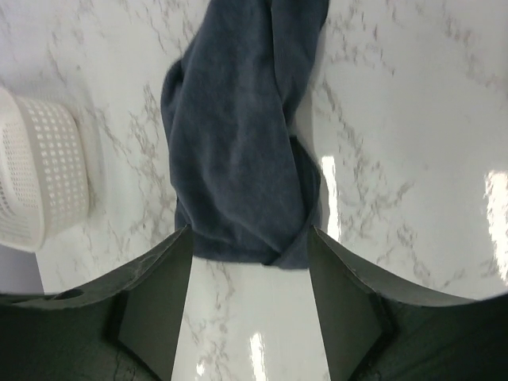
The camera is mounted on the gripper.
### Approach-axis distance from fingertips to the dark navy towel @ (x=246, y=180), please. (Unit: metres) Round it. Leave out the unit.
0.10

